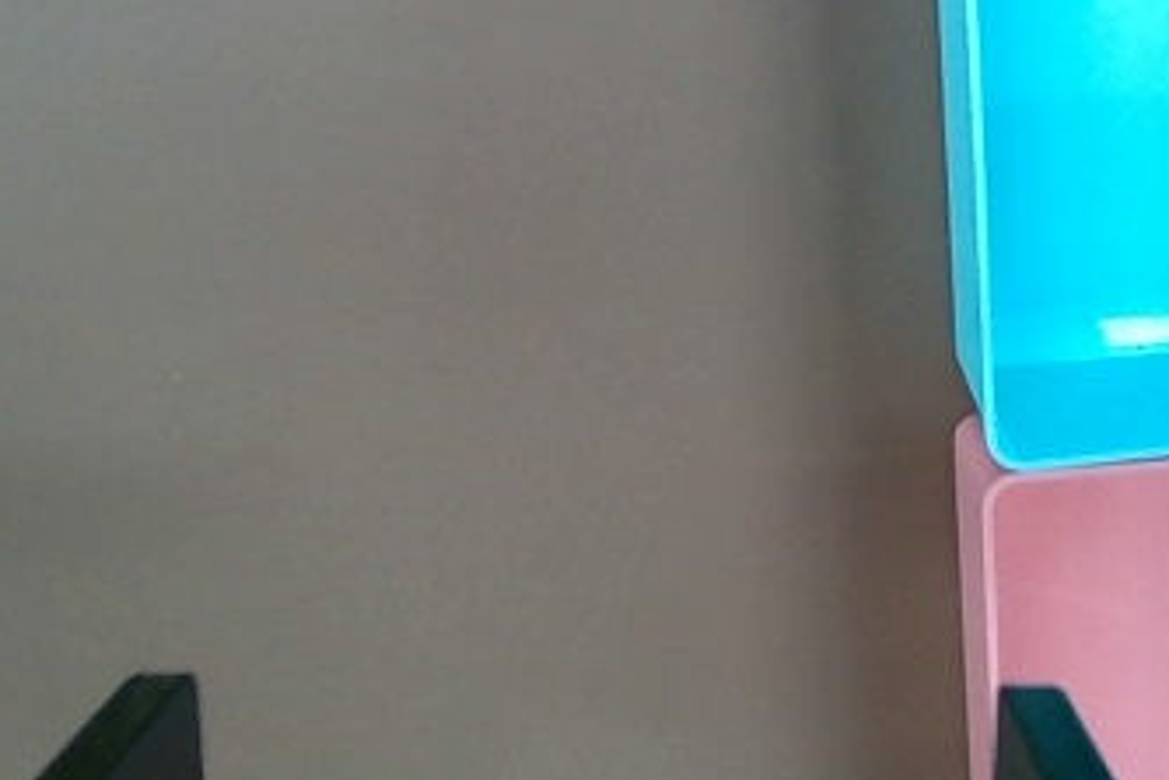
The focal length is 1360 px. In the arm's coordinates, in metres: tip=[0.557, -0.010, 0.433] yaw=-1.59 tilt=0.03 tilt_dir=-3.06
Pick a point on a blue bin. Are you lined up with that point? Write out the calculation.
Blue bin: pixel (971, 8)
Where the gripper would land: (660, 214)
Offset right in the image: about 0.114 m
Offset up in the image: about 0.087 m
Image right, in the arm's axes = (cos(yaw), sin(yaw)) = (cos(-1.59), sin(-1.59)) = (-0.019, -1.000)
Image up, in the arm's axes = (-sin(yaw), cos(yaw)) = (1.000, -0.019)
Move = offset right * image right + offset up * image up = 0.114 * (-0.019, -1.000) + 0.087 * (1.000, -0.019) = (0.085, -0.116) m
New position = tip + move = (0.557, -0.010) + (0.085, -0.116) = (0.642, -0.126) m
Length of the move = sqrt(0.085^2 + (-0.116)^2) = 0.144 m
Lined up (within 0.02 m)? 0.144 >= 0.02, so no
